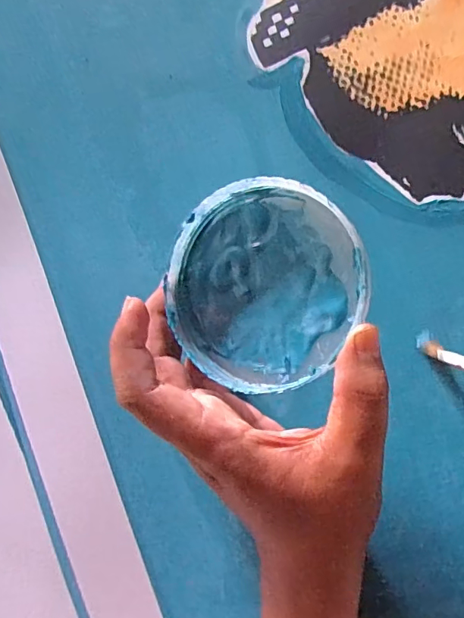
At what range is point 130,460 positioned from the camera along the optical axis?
10.86 inches

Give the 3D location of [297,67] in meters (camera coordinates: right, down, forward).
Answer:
(0.036, -0.132, 0.266)

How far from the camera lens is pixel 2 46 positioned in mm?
287

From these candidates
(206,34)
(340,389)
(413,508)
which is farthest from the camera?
(206,34)

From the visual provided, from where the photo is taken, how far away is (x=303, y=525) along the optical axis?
0.193m

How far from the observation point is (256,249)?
0.740 ft

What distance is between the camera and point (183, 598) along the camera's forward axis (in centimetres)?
26.6

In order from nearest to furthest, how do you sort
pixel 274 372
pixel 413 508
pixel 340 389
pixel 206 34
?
1. pixel 340 389
2. pixel 274 372
3. pixel 413 508
4. pixel 206 34

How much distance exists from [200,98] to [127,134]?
0.047m

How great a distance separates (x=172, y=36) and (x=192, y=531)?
11.06 inches

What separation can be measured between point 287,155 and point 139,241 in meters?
0.097

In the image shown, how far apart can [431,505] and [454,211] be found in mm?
152

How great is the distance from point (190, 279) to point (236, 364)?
4.7 cm

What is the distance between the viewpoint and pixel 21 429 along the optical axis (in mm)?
283

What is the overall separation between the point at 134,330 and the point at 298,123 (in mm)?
150

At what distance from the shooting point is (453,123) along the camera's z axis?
0.254 metres

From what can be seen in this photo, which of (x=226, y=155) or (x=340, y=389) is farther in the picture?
(x=226, y=155)

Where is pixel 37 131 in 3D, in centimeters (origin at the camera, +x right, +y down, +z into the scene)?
(-11.4, -10.4, 28.5)

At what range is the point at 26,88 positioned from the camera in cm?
28.6

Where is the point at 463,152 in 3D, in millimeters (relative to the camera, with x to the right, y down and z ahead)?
(120, -81, 252)

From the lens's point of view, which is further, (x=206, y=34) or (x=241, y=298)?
(x=206, y=34)

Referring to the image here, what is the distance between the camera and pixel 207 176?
276 millimetres
